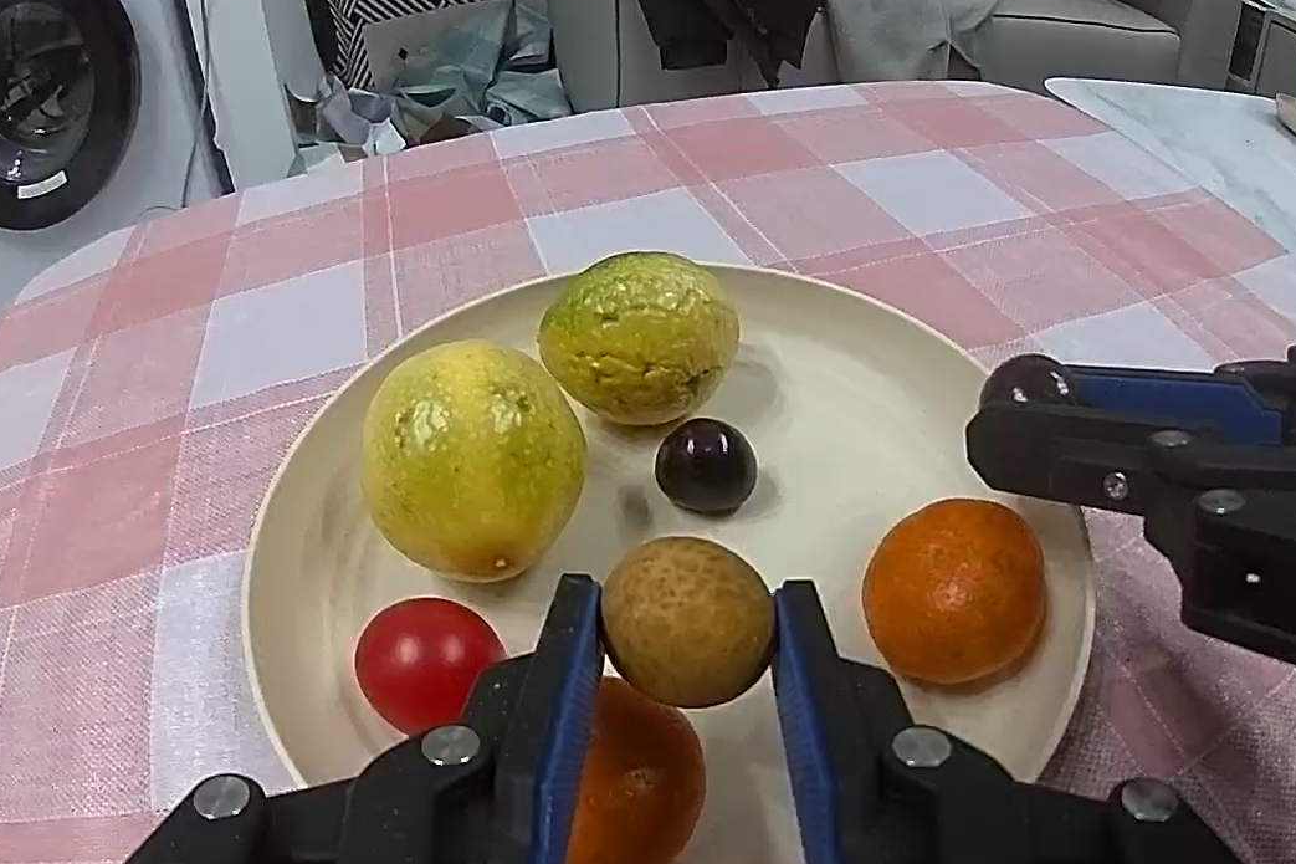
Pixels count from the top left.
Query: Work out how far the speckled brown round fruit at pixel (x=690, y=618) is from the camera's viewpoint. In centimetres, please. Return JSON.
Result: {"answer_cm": 11}
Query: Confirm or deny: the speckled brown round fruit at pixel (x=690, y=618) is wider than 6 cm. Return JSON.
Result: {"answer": false}
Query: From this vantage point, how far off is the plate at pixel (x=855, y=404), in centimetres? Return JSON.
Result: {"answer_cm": 22}
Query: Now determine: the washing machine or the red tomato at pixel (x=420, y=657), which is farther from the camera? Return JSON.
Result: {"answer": "washing machine"}
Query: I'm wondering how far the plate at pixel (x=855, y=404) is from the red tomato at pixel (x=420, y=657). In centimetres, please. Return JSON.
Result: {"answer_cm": 14}
